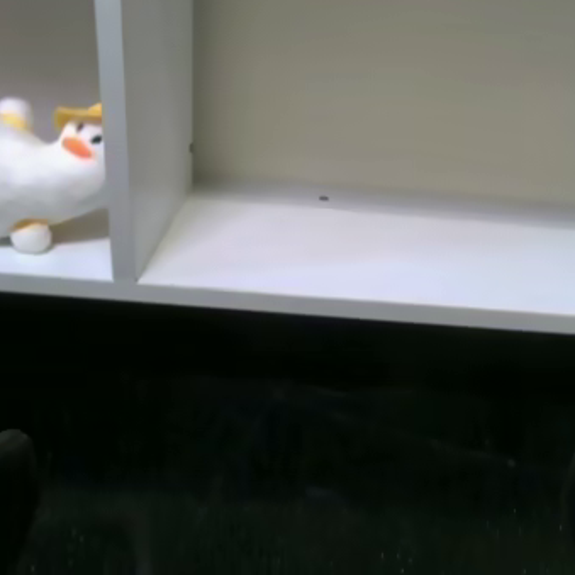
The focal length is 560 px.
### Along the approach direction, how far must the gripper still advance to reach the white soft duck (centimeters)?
24.3 centimetres

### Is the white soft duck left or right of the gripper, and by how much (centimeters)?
20.6 centimetres left

